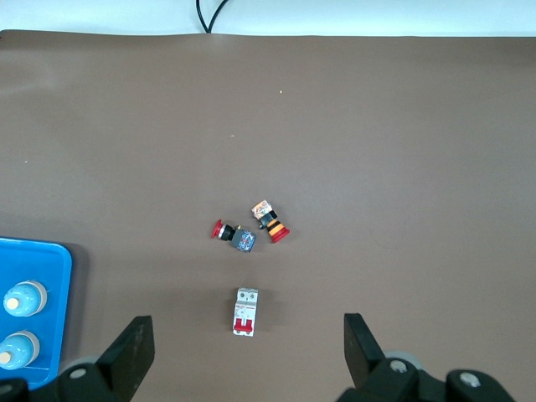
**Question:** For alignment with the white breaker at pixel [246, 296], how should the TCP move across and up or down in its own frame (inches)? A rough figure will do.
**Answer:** 1 in left, then 6 in down

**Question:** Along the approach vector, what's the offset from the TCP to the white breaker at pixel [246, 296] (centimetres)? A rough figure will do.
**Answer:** approx. 39 cm

